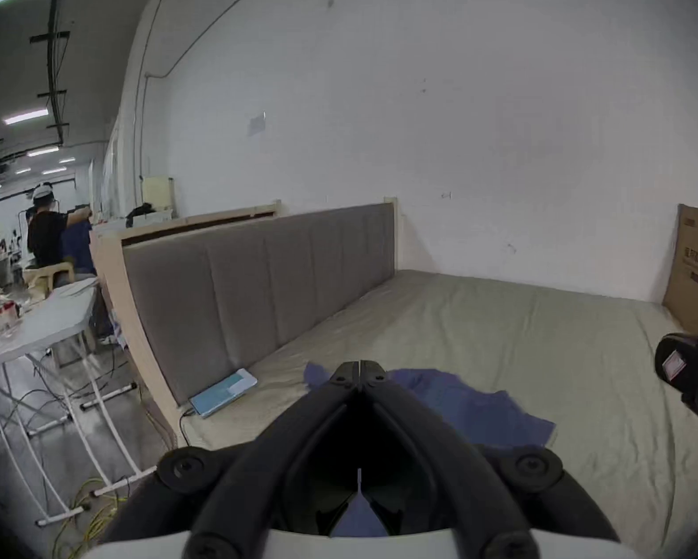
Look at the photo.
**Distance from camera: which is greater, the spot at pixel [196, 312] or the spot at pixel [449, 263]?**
the spot at pixel [449, 263]

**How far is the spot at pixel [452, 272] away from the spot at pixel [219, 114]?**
about 241.5 cm

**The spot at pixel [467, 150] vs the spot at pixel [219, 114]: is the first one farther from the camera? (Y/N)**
N

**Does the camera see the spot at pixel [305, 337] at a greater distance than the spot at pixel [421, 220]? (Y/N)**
N

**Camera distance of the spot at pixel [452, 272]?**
about 118.8 cm

